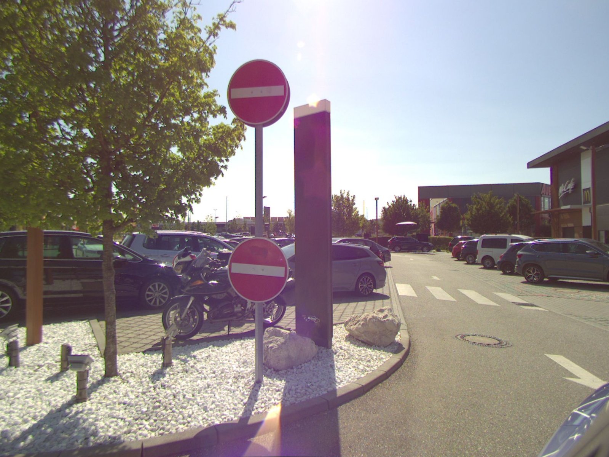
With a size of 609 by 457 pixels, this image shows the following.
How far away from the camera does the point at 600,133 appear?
2903 centimetres

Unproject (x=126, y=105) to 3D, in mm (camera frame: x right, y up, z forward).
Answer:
(-1241, 826, 2557)

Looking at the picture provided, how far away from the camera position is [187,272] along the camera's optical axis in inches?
202

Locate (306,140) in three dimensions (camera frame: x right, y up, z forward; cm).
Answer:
(3, 111, 492)

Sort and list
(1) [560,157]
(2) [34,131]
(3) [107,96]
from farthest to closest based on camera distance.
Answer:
(1) [560,157], (2) [34,131], (3) [107,96]

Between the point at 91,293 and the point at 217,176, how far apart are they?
4.59 m

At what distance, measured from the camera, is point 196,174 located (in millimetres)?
3396

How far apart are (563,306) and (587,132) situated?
2749cm

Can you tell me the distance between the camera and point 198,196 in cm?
430

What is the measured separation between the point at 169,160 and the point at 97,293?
15.0 feet

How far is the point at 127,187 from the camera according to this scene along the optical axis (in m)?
3.22

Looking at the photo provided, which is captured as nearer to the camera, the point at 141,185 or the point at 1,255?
the point at 141,185

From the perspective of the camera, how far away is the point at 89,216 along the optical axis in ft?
9.92

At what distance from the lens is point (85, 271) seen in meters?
6.84

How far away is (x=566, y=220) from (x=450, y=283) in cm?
3169

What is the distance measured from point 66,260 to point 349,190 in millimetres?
26175

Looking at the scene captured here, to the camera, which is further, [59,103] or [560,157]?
[560,157]

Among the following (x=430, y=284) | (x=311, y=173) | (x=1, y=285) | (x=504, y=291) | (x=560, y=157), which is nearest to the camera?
(x=311, y=173)

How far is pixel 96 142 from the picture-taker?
277 centimetres

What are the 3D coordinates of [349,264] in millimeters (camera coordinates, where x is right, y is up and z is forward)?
(1175, -903, 10150)

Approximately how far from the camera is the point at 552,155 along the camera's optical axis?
3698 cm

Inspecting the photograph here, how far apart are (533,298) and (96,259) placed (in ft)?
38.0
